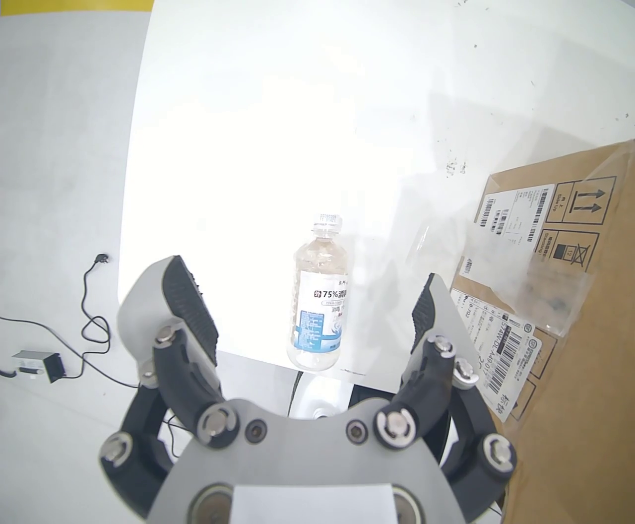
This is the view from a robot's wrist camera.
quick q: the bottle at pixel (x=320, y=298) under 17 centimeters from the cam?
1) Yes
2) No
2) No
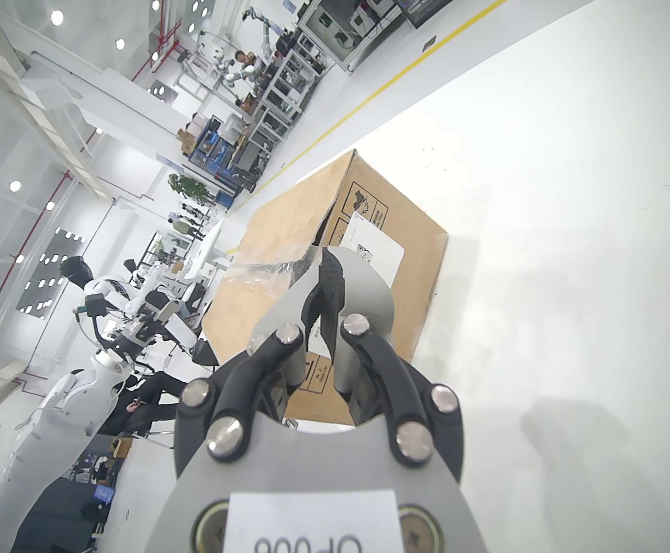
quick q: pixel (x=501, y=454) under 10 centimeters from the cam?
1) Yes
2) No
2) No
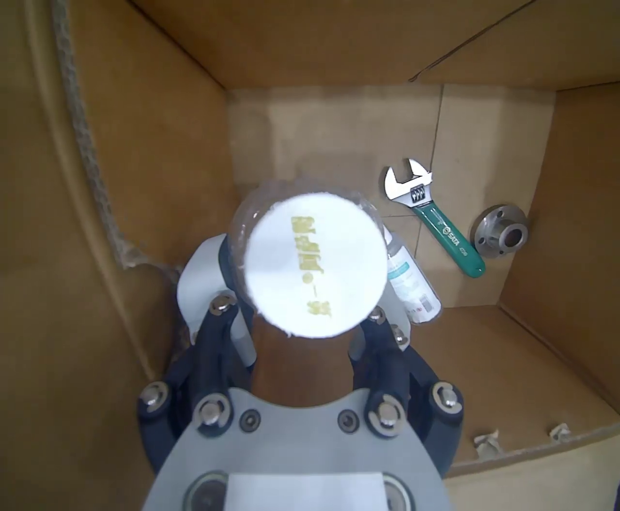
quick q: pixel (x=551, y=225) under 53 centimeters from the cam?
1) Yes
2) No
1) Yes
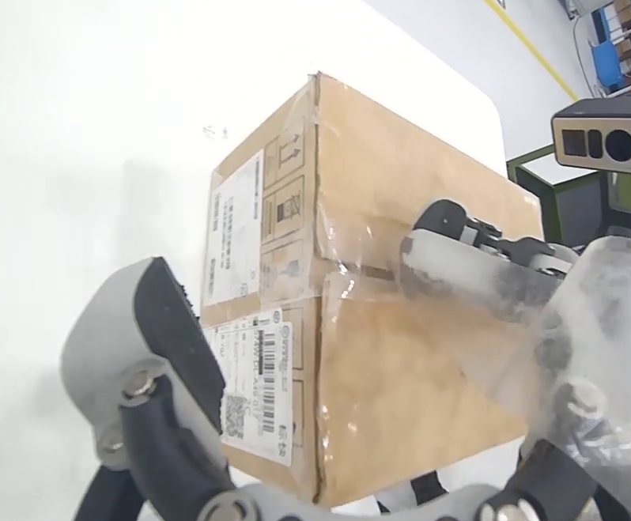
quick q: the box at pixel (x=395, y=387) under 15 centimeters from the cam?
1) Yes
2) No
2) No
